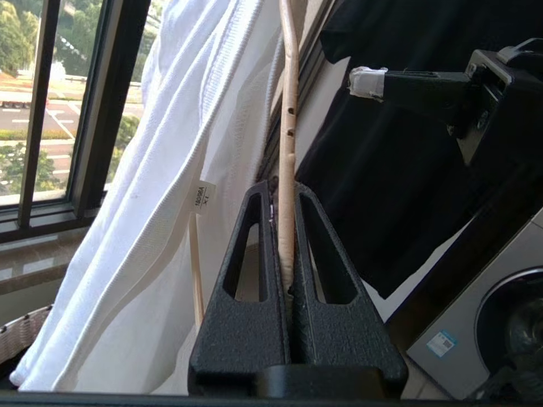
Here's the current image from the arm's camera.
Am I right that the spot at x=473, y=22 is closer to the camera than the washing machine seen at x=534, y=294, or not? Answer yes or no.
Yes.
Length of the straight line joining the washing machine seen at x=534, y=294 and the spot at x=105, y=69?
134.8 cm.
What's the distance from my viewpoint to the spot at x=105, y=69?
76.5 cm.
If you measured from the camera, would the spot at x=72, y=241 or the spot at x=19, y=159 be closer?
The spot at x=19, y=159.
